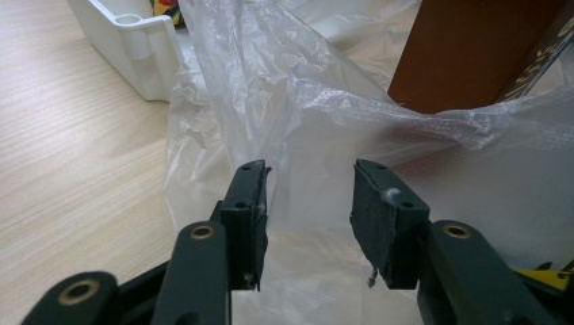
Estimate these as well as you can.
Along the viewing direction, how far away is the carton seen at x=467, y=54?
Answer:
125 mm or so.
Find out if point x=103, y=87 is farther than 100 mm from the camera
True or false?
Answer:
True
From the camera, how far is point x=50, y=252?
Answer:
170 mm.
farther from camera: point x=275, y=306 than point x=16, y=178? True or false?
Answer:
False
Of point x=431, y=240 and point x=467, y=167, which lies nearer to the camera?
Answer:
point x=431, y=240
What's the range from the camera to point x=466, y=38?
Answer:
122 mm.
